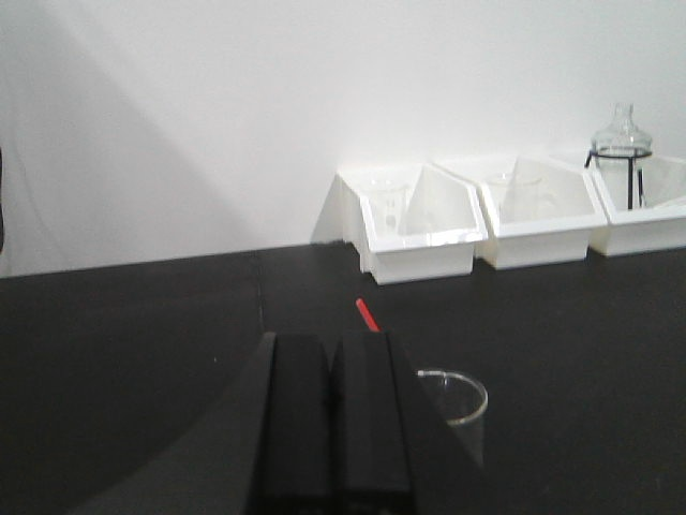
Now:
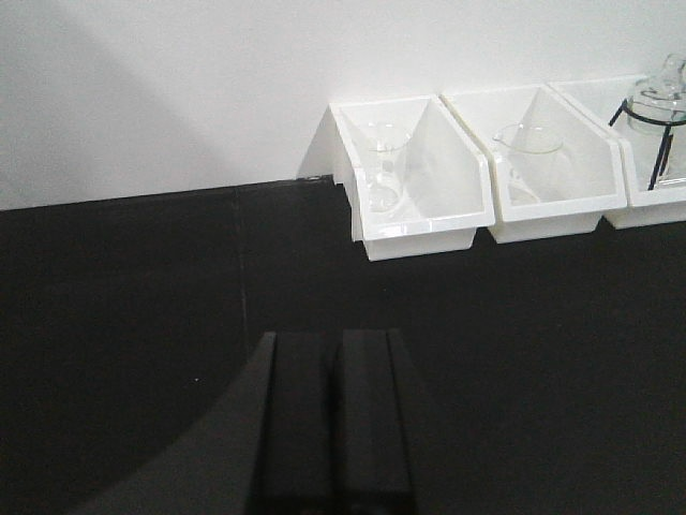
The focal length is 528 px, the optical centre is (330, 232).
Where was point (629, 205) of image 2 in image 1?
[610, 223]
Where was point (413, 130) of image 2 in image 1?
[412, 193]
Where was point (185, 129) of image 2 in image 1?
[215, 195]
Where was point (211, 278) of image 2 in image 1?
[232, 301]
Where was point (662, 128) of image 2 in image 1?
[626, 162]
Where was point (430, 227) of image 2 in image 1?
[430, 241]
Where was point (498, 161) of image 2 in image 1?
[485, 187]
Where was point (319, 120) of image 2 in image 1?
[328, 190]
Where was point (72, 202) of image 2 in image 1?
[110, 265]
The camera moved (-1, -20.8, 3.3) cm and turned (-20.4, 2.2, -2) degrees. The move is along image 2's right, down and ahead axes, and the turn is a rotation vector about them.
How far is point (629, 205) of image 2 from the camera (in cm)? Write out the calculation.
Match in image 1: (610, 223)
Lens distortion: small
With the camera's turn undone = (610, 223) rotated by (20.4, -2.2, 2) degrees = (606, 38)
Disparity in y = 38 - 205 = -167 px
Pixels from centre = 38 - 232 = -194 px
Depth = (focal length * move down - pixels from centre * move ahead) / disparity = (528 * (-20.8) - (-194) * 3.3) / (-167) = (-10982.4 - (-640.2)) / (-167) = -10342.2 / (-167) = 61.9 cm
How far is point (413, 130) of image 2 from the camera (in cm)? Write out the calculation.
Match in image 1: (412, 193)
Lens distortion: small
With the camera's turn undone = (412, 193) rotated by (20.4, -2.2, 2) degrees = (403, -6)
Disparity in y = -6 - 130 = -136 px
Pixels from centre = -6 - 232 = -238 px
Depth = (focal length * move down - pixels from centre * move ahead) / disparity = (528 * (-20.8) - (-238) * 3.3) / (-136) = (-10982.4 - (-785.4)) / (-136) = -10197 / (-136) = 75.0 cm
